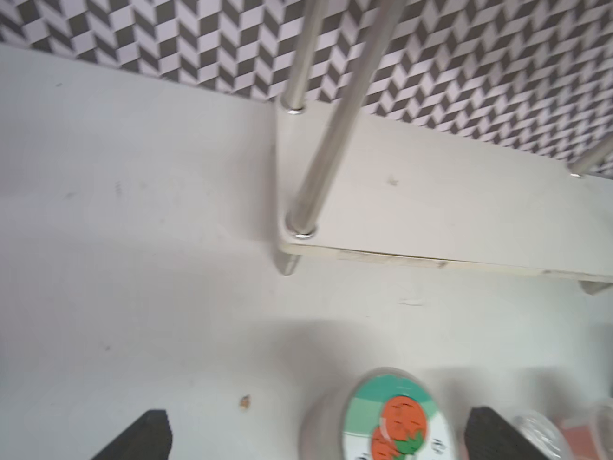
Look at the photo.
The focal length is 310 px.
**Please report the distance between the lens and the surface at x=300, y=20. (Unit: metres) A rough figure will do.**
0.40 m.

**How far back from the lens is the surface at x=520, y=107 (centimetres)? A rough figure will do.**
54 cm.

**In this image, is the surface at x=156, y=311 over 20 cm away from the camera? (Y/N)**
Y.

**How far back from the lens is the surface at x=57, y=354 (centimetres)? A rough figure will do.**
23 cm.

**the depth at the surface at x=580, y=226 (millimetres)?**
421 mm.

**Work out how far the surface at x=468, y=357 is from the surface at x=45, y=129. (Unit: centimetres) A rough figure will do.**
51 cm.

